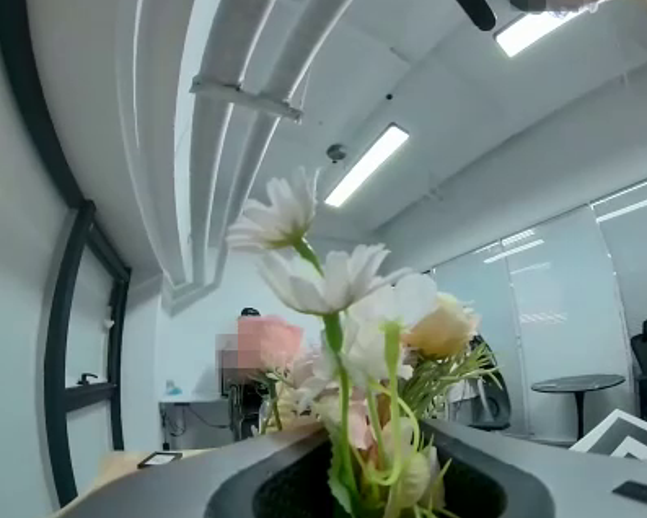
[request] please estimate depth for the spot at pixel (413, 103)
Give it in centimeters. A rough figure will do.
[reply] 226 cm.
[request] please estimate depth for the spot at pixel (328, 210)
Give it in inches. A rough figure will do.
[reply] 161 in.
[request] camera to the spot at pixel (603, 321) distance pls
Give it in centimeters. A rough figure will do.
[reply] 134 cm.
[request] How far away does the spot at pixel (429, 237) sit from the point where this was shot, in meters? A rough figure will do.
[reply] 3.60 m.
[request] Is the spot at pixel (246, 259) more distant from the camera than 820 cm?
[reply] Nope.
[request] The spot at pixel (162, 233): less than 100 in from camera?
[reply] Yep.
